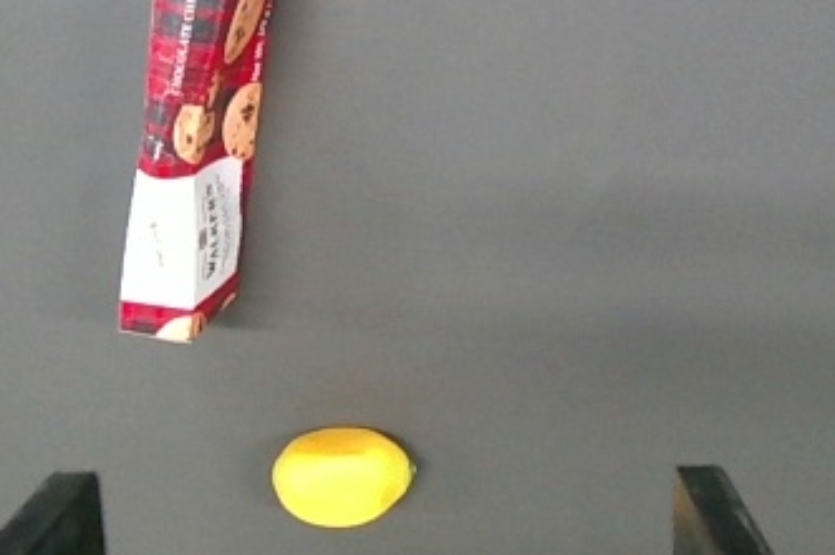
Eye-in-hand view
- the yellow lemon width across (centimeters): 6
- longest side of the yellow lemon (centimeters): 8
